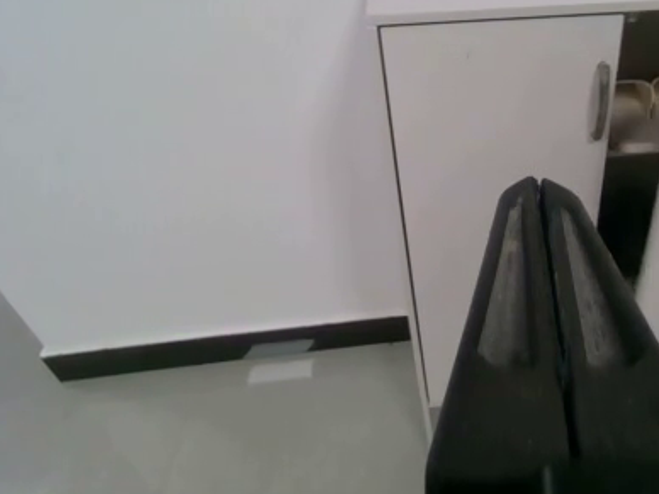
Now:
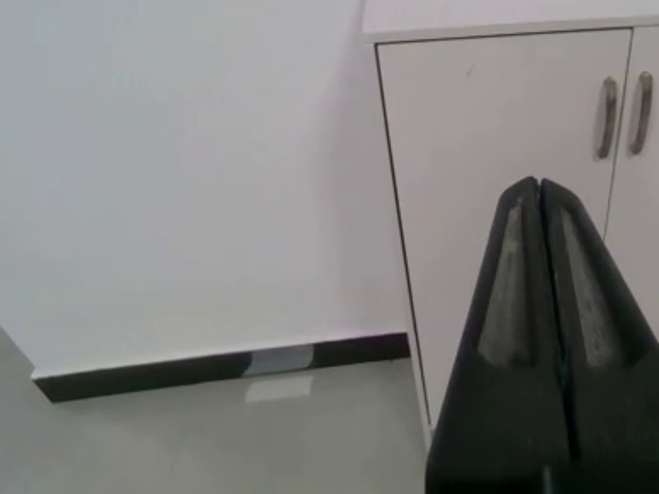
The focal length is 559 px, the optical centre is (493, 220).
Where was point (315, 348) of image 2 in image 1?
[316, 331]
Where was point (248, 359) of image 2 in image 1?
[251, 340]
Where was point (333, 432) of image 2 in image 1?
[334, 412]
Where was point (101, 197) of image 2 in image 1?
[109, 180]
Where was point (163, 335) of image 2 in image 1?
[168, 317]
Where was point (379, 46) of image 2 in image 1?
[382, 29]
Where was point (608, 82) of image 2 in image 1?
[602, 66]
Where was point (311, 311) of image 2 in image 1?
[313, 295]
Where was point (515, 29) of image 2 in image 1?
[512, 14]
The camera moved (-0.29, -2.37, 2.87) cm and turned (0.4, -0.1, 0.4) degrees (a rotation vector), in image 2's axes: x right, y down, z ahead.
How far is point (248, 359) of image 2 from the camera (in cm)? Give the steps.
Match in image 1: (251, 340)
Lens distortion: small
Corrected for the turn = (251, 340) rotated by (-0.4, 0.1, -0.4) degrees = (253, 346)
Disparity in y = 346 − 359 = -13 px
Pixels from centre = 346 − 220 = 126 px
Depth = (focal length × move down − pixels from centre × move ahead) / disparity = (559 × (-2.37) − 126 × 2.87) / (-13) = (-1324.83 − 361.62) / (-13) = -1686.45 / (-13) = 129.7 cm
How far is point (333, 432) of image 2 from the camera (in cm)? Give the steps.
Match in image 1: (334, 412)
Lens distortion: small
Corrected for the turn = (334, 412) rotated by (-0.4, 0.1, -0.4) degrees = (336, 417)
Disparity in y = 417 − 432 = -15 px
Pixels from centre = 417 − 220 = 197 px
Depth = (focal length × move down − pixels from centre × move ahead) / disparity = (559 × (-2.37) − 197 × 2.87) / (-15) = (-1324.83 − 565.39) / (-15) = -1890.22 / (-15) = 126.0 cm
